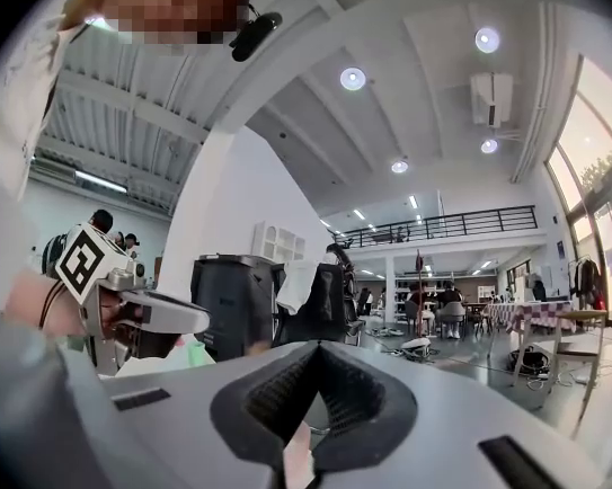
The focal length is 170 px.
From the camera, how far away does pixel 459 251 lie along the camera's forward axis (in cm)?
382.6

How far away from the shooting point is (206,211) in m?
1.33

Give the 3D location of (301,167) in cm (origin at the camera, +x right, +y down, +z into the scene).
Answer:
(-19.4, -283.7, 603.0)

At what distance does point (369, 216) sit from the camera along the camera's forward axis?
663.2 cm

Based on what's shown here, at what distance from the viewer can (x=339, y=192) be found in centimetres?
674.9

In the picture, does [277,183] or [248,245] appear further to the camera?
[277,183]

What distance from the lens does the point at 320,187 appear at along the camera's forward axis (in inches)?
270.26

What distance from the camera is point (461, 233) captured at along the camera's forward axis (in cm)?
389.1

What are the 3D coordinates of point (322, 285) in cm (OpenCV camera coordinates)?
(9.1, 22.5, 90.5)

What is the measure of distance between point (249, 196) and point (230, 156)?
71.7cm

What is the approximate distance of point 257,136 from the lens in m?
2.97

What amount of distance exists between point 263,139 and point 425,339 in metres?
4.39

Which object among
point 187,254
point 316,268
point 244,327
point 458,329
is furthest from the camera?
point 458,329

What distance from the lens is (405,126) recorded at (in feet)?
13.14

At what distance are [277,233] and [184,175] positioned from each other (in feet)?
6.03

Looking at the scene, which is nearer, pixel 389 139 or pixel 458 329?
pixel 458 329

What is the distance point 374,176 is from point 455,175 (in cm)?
282.7

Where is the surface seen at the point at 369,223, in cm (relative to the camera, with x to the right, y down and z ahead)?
(261.1, -89.7, 677.6)

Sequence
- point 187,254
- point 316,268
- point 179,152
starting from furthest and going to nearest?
point 179,152 → point 187,254 → point 316,268

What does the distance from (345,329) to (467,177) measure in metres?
6.25

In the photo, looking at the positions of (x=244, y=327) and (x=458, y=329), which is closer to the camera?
(x=244, y=327)

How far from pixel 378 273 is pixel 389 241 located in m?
1.24

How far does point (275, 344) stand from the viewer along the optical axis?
38.31 inches
